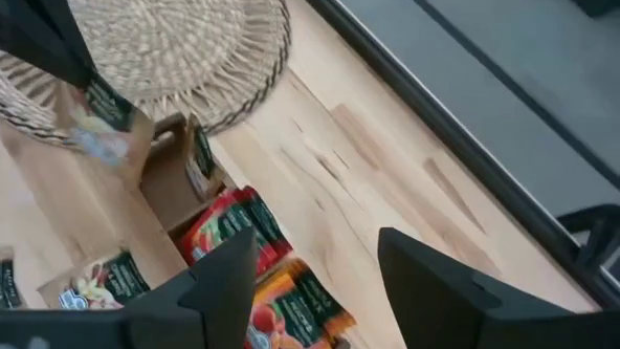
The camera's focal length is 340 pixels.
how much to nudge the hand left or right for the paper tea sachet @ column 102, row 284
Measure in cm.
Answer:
17.0 centimeters to the left, roughly.
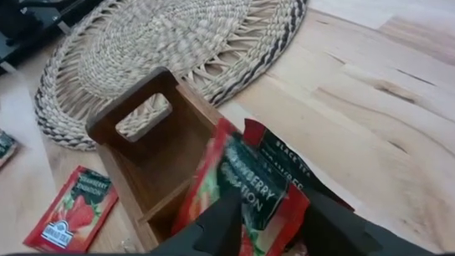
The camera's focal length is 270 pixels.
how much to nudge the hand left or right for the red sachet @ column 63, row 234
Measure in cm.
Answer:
15.6 centimeters to the left, roughly.
